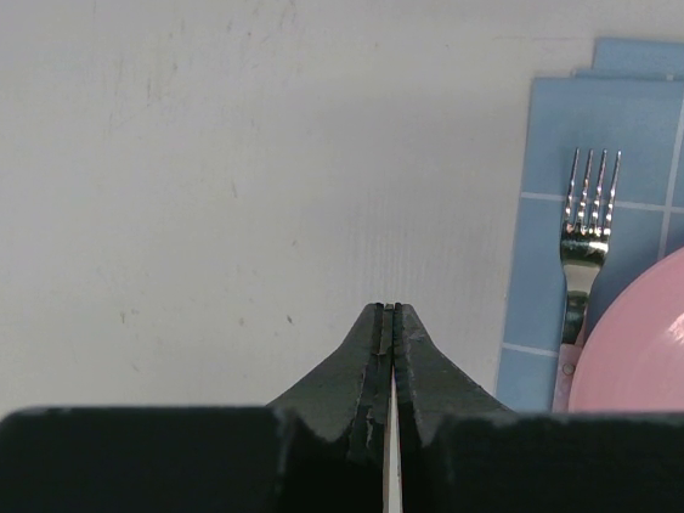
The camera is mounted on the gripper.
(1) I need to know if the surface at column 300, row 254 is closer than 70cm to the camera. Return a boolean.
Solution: True
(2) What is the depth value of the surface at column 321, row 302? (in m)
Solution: I'd estimate 0.327m.
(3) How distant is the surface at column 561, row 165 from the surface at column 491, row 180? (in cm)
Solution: Best guess: 3.8cm.
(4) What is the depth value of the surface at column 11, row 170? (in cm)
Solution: I'd say 42.9cm.
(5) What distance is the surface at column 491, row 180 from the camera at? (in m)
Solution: Somewhere near 0.280m.
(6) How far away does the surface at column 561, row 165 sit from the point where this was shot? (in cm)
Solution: It's 26.3cm away.
